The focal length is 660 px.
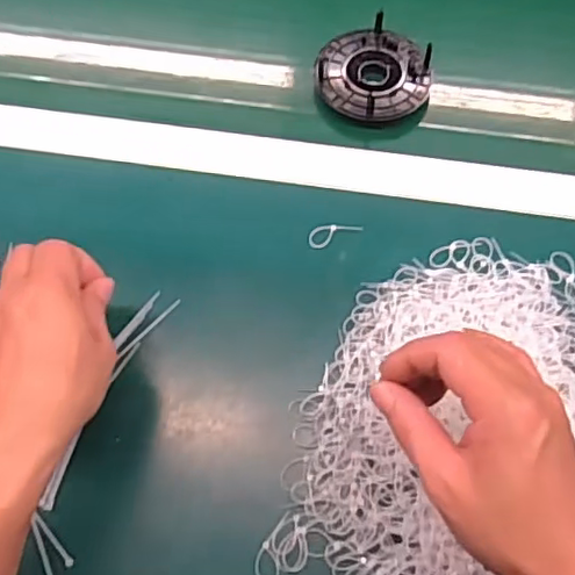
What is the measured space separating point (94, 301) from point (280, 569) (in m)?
0.200

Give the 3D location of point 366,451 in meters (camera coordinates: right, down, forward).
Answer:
(0.052, 0.103, 0.439)

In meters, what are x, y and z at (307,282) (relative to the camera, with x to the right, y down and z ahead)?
(0.016, -0.005, 0.498)

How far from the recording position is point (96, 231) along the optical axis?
52.5cm

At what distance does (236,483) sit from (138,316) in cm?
13.8

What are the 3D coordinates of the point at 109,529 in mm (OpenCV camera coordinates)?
(-110, 148, 444)

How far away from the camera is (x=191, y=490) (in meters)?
0.449

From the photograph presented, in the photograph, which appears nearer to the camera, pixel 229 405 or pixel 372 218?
pixel 229 405

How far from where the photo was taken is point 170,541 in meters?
0.438

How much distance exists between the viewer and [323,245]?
50.9 centimetres

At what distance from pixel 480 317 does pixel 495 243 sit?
0.077 m

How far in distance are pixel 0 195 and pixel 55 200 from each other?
0.143 ft

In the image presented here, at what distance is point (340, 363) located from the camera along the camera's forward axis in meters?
0.467

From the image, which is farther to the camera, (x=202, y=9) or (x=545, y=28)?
(x=202, y=9)

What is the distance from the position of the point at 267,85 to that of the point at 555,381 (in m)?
0.345

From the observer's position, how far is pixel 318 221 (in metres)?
0.515

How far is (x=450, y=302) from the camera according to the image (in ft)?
1.525

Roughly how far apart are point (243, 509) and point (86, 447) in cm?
11.2

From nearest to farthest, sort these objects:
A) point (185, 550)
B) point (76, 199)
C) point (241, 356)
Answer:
point (185, 550)
point (241, 356)
point (76, 199)

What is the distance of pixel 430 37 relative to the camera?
0.977 m

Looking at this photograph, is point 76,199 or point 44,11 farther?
point 44,11

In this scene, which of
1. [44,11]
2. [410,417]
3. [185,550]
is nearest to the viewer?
[410,417]

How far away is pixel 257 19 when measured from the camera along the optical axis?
110.6cm
